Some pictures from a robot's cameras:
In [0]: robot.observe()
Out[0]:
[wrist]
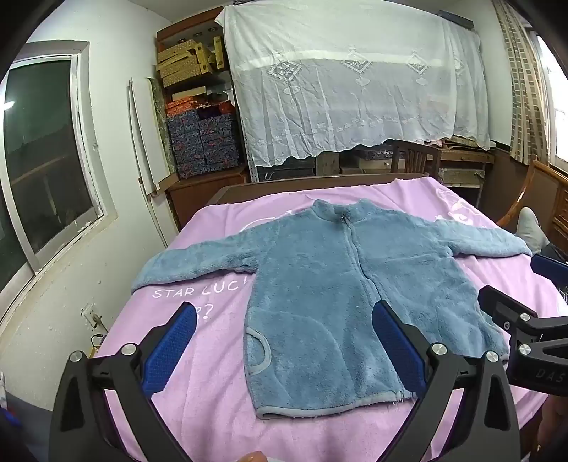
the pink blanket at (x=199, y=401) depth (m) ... 0.17
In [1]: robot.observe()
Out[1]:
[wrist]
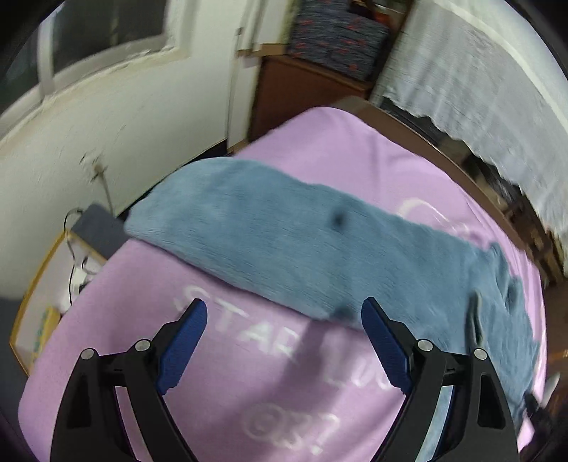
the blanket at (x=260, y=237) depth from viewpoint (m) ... 0.14
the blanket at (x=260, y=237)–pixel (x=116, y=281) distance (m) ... 0.11
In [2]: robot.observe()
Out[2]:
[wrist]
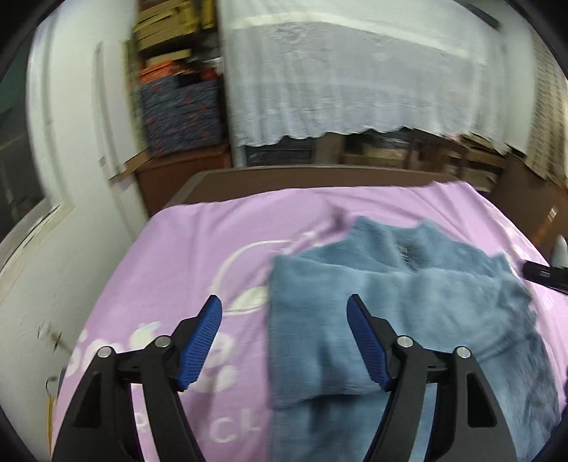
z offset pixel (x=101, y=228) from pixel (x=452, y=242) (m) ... 0.56
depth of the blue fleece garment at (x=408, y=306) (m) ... 0.19
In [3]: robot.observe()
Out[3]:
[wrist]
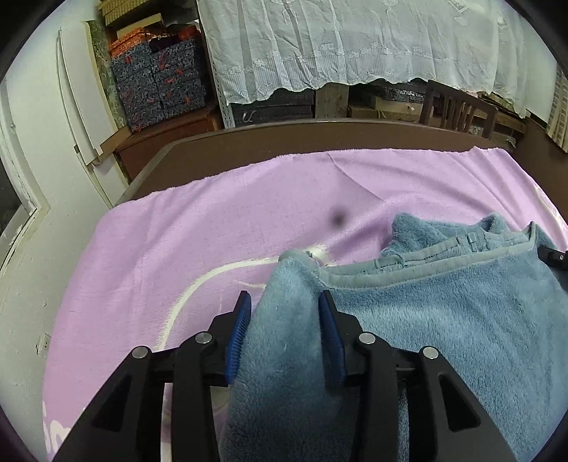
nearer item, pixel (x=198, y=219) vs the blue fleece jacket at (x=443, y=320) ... blue fleece jacket at (x=443, y=320)
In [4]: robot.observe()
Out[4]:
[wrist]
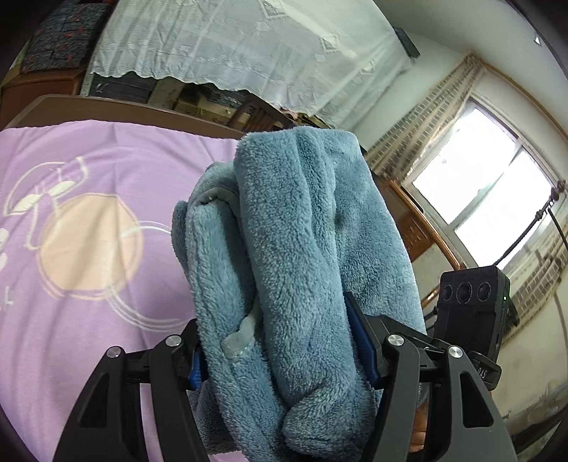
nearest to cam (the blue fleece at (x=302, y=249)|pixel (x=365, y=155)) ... blue fleece at (x=302, y=249)
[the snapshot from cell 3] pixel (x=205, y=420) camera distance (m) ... 0.04
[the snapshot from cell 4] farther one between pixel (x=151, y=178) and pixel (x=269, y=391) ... pixel (x=151, y=178)
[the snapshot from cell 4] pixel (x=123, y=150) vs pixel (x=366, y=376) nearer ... pixel (x=366, y=376)
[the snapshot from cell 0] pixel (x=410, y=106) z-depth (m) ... 1.00
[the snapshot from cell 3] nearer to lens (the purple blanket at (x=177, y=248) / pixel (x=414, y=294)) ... pixel (x=414, y=294)
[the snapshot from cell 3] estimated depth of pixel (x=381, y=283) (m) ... 0.12
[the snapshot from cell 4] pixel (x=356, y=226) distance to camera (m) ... 0.13
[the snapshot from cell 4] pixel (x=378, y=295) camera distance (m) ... 0.11
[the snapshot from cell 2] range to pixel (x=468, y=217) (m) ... 0.36
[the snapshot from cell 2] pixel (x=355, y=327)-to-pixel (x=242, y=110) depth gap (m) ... 0.79
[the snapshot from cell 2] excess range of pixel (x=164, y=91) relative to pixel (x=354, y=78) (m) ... 0.12
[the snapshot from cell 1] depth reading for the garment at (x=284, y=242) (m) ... 0.14
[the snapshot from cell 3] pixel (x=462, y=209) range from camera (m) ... 0.19
